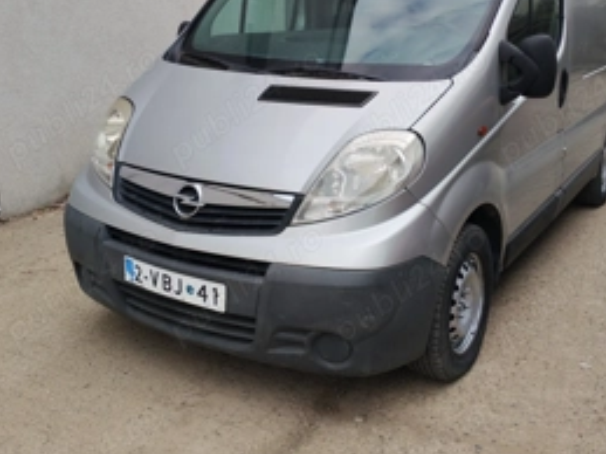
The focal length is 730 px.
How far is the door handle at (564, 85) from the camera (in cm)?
401.4
